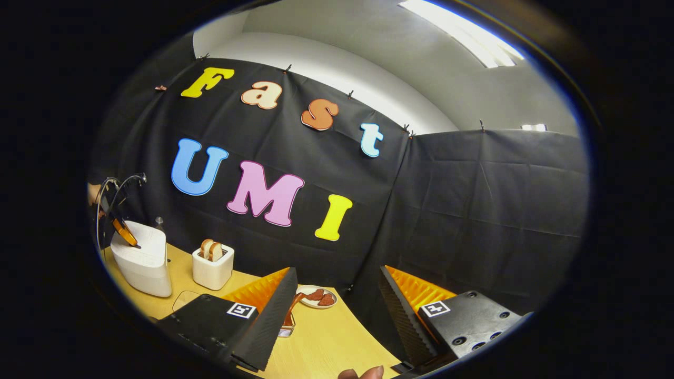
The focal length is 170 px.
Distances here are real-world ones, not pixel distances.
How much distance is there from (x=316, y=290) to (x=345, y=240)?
403 millimetres

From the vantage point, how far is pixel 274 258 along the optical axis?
843 millimetres

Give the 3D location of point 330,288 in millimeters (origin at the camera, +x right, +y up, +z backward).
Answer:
(-34, -591, -800)

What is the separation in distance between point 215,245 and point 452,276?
1.088 meters

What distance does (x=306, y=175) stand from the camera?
93.0cm

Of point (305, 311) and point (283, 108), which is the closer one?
point (305, 311)

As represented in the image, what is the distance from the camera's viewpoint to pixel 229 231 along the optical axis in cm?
75.5

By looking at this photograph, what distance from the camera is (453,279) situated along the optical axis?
60.4 centimetres

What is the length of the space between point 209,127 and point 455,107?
3119 millimetres

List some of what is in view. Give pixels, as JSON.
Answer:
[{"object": "table", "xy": [327, 337]}]

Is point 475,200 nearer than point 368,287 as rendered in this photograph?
Yes

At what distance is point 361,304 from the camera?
90.9cm

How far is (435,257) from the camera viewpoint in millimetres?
745

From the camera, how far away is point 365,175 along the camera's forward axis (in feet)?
3.570

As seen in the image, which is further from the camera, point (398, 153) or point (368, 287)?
point (398, 153)

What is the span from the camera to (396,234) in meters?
1.003

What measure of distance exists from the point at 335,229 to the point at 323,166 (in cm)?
42.9

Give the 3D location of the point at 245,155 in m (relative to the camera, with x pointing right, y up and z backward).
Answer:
(-0.492, 0.236, -0.797)
